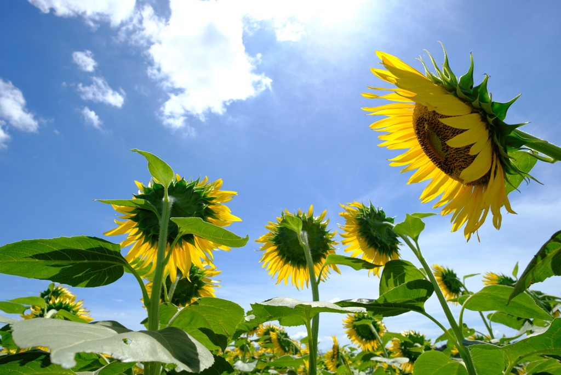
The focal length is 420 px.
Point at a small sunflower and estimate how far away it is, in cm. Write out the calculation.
Position in the image: (450, 139)
Endpoints: (379, 51), (500, 222)
Size in the image = √((500 − 379)² + (222 − 51)²) = 209 px
Actual size ≈ 20.4 cm
Distance from the camera = focal length × actual size / size in the image = 420 × 20.4 / 209 = 41.0 cm
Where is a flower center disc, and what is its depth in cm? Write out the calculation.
Position in the image: (439, 146)
Endpoints: (414, 109), (475, 185)
Size in the image = √((475 − 414)² + (185 − 109)²) = 97 px
Actual size ≈ 11.3 cm
Distance from the camera = focal length × actual size / size in the image = 420 × 11.3 / 97 = 48.9 cm
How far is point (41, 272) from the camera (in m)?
0.347
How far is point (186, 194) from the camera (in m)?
0.479
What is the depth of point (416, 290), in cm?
40.6
